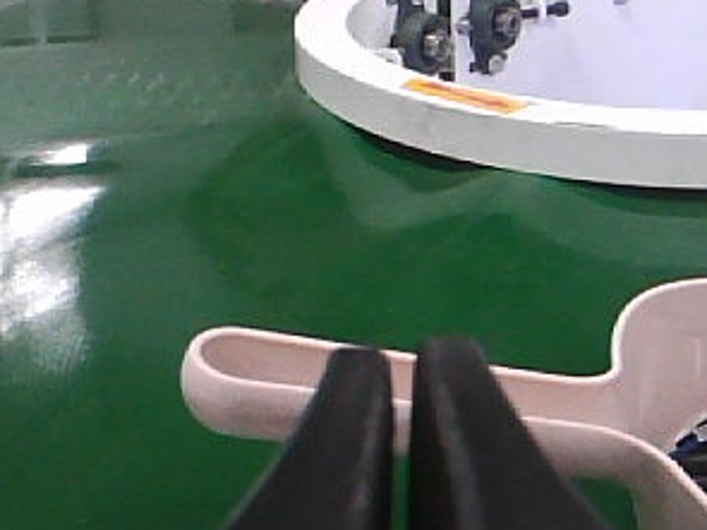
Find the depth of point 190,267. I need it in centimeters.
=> Around 57.6 cm.
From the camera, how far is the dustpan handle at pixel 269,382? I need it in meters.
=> 0.318 m.
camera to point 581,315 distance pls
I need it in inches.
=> It's 20.3 in away.
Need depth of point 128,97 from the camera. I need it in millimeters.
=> Looks like 829 mm.
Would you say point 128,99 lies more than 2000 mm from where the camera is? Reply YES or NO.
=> NO.
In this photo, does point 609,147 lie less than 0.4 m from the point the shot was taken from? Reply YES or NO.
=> NO.
